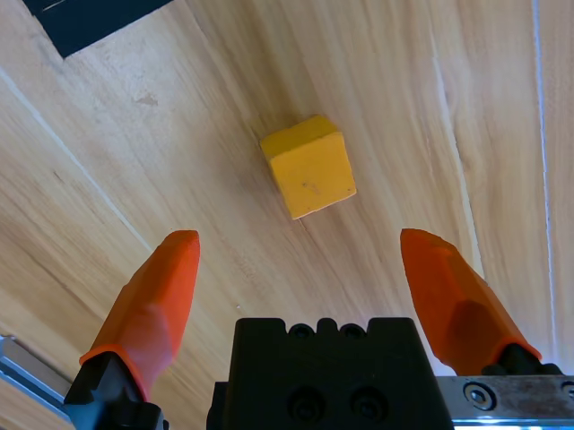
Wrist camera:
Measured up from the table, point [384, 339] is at 16 cm.
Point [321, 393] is 17 cm above the table.
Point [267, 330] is 15 cm above the table.
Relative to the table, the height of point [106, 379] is 15 cm.
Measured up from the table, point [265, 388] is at 17 cm.
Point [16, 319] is 0 cm above the table.
